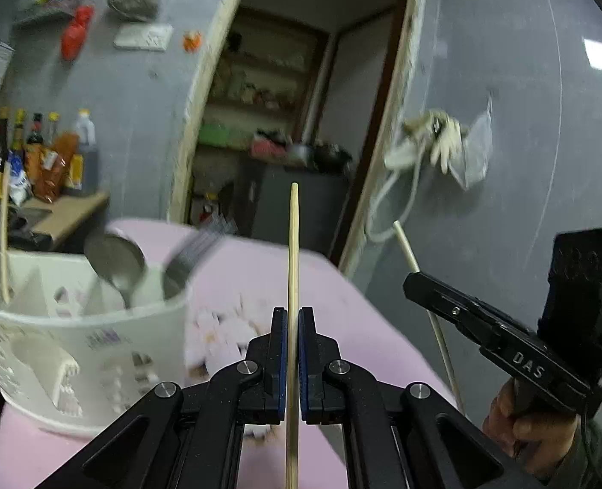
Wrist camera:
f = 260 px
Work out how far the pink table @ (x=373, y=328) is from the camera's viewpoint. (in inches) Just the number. 14.7
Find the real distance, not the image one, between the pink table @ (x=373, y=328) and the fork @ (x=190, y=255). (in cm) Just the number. 30.8
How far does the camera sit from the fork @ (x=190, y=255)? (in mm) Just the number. 156
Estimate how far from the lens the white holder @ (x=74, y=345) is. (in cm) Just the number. 8.8
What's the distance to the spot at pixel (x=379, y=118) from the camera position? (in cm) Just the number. 95.6
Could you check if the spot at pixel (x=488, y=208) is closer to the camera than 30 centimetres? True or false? false
